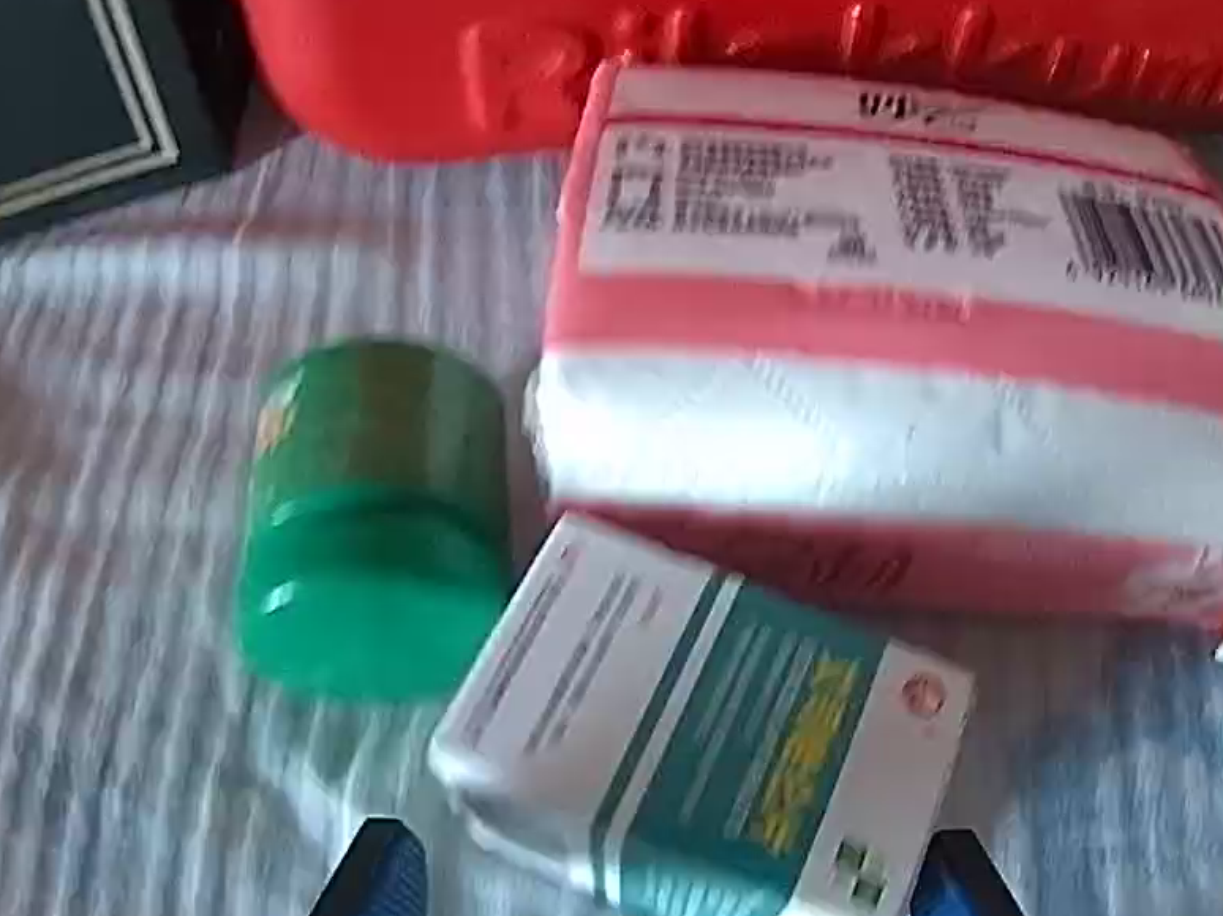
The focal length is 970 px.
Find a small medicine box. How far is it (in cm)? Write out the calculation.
Location: (710, 749)
Opposite edges: (473, 663), (924, 846)
Apparent size = sqrt((924 - 473)^2 + (846 - 663)^2) = 487 px
Real size ≈ 5.7 cm
Depth = focal length * real size / apparent size = 970 * 5.7 / 487 = 11.4 cm
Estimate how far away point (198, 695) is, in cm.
15.0
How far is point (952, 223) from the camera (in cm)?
13.0
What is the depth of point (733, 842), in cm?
10.3
